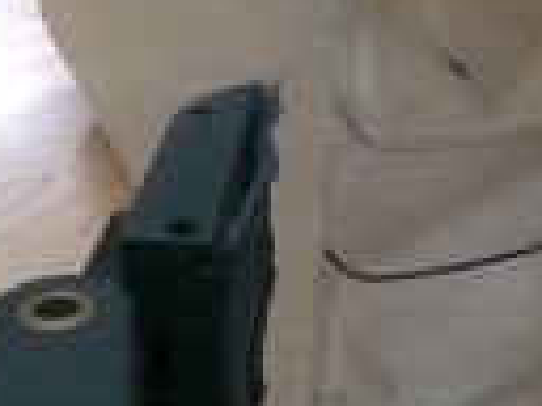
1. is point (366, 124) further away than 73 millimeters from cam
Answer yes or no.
Yes.
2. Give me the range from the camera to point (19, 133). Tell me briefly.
Point (19, 133) is at a depth of 27.1 centimeters.
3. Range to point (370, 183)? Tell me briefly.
The range from the camera to point (370, 183) is 12.8 centimeters.
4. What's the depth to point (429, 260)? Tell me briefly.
Point (429, 260) appears at a camera distance of 15.3 centimeters.
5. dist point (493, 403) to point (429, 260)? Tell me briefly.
Straight-line distance, point (493, 403) to point (429, 260): 5.9 centimeters.
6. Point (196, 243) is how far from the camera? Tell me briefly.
Point (196, 243) lies at roughly 7.7 centimeters from the camera.
